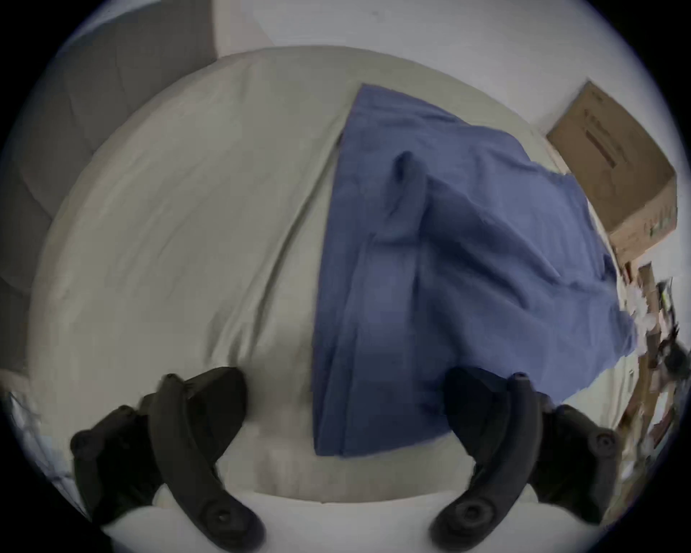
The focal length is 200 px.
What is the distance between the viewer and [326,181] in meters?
0.132

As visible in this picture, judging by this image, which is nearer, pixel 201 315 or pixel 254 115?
pixel 201 315

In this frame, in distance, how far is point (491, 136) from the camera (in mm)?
186

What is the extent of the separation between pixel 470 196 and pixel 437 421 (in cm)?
18.8

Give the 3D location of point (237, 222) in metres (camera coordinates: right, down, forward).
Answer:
(-0.068, -0.035, 0.114)

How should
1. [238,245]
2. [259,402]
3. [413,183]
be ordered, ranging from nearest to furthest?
[259,402] < [238,245] < [413,183]

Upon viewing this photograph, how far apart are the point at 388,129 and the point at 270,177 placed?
0.123m

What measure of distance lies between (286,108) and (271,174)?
0.391 feet

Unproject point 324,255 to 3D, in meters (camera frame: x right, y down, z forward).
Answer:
(-0.012, -0.012, 0.112)

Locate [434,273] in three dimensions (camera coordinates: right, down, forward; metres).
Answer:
(0.066, -0.003, 0.143)

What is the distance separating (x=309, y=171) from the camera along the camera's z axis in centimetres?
13.4

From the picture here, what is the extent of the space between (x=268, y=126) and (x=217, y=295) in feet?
0.541

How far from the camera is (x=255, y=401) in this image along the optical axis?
0.280 feet

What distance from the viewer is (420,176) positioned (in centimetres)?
15.7

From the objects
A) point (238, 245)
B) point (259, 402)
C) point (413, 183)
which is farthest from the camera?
point (413, 183)

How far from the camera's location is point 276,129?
0.151m

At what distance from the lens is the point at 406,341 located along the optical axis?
4.99 inches

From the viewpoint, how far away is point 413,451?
10.3 cm

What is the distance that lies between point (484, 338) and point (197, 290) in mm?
197

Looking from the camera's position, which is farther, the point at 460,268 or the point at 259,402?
the point at 460,268

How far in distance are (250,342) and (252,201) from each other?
0.292 ft

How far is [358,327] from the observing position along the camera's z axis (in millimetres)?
127
